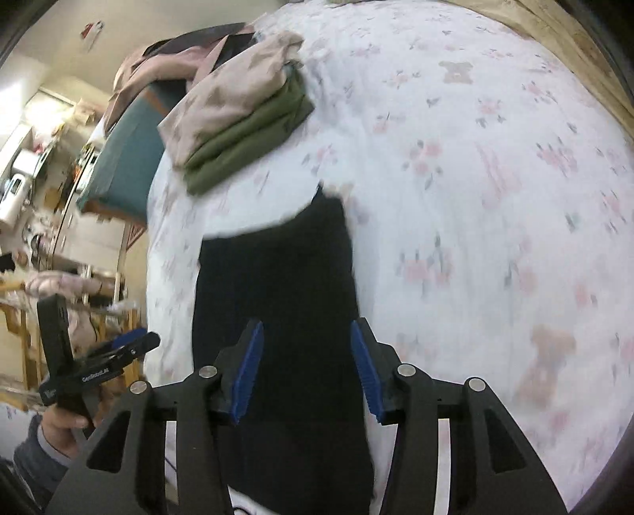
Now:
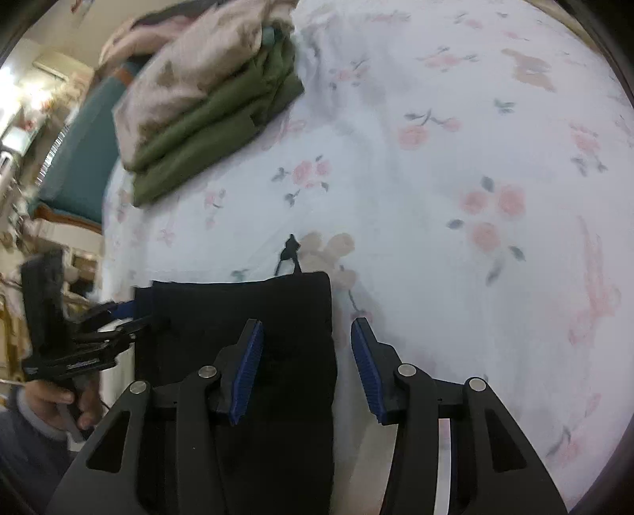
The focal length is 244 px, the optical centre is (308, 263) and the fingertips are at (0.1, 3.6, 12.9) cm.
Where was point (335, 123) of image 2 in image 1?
[336, 127]
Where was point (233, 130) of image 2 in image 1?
[272, 135]
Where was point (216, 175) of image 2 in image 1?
[261, 164]
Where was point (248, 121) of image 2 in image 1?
[281, 129]
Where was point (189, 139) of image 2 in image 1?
[239, 142]
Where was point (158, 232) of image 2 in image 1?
[212, 210]
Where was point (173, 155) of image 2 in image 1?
[226, 154]
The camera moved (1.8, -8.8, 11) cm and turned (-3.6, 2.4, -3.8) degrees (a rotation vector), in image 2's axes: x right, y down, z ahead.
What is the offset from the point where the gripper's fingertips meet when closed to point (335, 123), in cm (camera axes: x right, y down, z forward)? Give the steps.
In image 1: (336, 127)
Lens distortion: too large to triangulate
Depth ≈ 17.0 cm
Right of the camera ≈ 2.1 cm
Down from the camera ≈ -11.1 cm
Offset = (right, down, depth) - fingertips = (2.1, -11.1, 17.0) - (0.1, 3.6, 12.9) = (2.0, -14.7, 4.1) cm
Between the fingers? no
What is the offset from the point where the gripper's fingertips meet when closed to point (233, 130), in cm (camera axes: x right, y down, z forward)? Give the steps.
In image 1: (272, 135)
Lens distortion: too large to triangulate
Depth ≈ 21.0 cm
Right of the camera ≈ -7.5 cm
Down from the camera ≈ -13.3 cm
Offset = (right, down, depth) - fingertips = (-7.5, -13.3, 21.0) - (0.1, 3.6, 12.9) = (-7.6, -16.9, 8.1) cm
Between the fingers? no
